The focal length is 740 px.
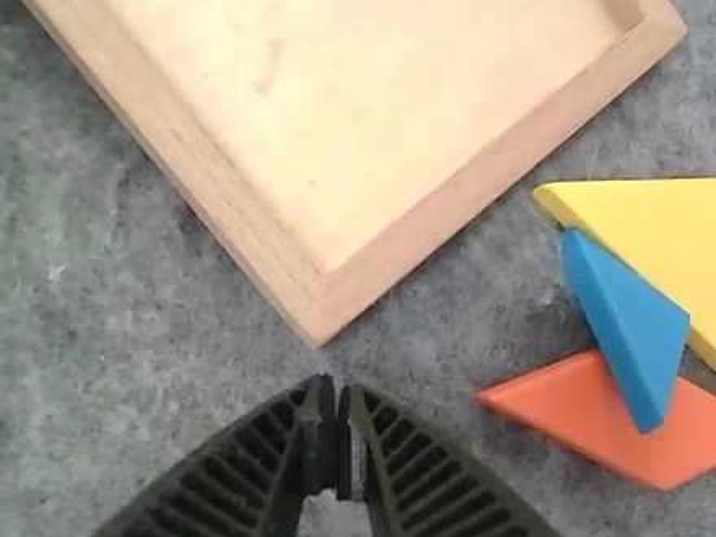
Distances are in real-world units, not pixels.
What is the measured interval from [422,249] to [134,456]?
0.229 feet

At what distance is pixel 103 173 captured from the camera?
0.147m

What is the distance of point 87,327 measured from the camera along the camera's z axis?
14.2 cm

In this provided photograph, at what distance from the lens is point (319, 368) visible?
15.3 centimetres

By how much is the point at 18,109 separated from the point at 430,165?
0.275 ft

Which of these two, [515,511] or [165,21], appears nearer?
[515,511]

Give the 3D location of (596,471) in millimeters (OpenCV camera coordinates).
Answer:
(54, 46, 166)

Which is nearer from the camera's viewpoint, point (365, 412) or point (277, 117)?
point (365, 412)

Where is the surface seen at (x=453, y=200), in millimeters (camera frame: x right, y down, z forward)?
(20, -14, 158)

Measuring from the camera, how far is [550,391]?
159mm

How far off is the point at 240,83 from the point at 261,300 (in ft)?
0.149

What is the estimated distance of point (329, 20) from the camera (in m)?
0.163

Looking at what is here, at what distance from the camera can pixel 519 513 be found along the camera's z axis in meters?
0.092

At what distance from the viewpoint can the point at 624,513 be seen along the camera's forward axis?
0.166 metres

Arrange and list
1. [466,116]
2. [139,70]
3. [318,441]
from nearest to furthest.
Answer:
[318,441], [139,70], [466,116]

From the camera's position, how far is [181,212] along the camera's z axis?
0.150 metres

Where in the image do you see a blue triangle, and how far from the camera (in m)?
(622, 319), 0.156 m

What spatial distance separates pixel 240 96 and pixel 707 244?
112 mm
